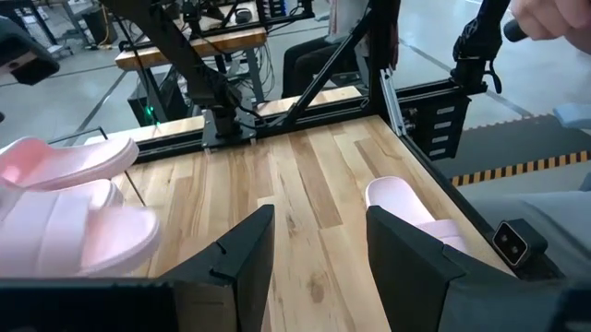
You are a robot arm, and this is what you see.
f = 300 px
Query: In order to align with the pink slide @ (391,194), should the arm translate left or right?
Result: Right.
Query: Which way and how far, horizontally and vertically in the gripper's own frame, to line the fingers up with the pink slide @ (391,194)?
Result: Right 14.0 centimeters, down 14.9 centimeters.
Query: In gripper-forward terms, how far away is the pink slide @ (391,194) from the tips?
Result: Approximately 34.5 centimeters.
